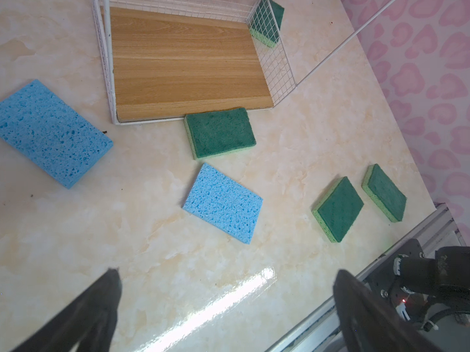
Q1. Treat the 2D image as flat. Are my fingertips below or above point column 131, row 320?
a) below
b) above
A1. b

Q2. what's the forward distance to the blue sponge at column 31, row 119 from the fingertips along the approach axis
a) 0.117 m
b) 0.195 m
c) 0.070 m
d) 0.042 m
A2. b

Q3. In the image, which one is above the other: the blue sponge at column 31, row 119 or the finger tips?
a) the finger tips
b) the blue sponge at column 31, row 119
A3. b

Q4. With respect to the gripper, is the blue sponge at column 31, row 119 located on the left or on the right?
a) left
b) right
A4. a

